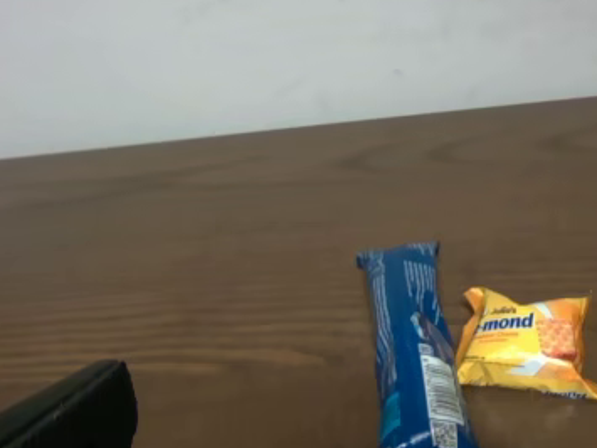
**Question:** Work out which of the point at (470, 74) and the point at (397, 228) is closer to the camera.
**Answer:** point at (397, 228)

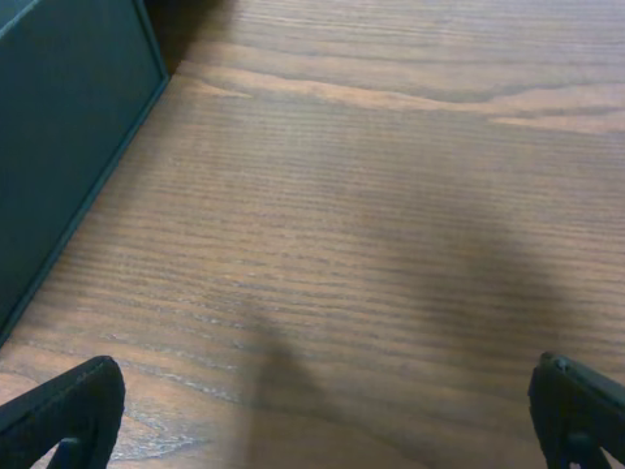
**Question:** Work out which of the point at (134, 283) and the point at (335, 127) is closer to the camera.
**Answer:** point at (134, 283)

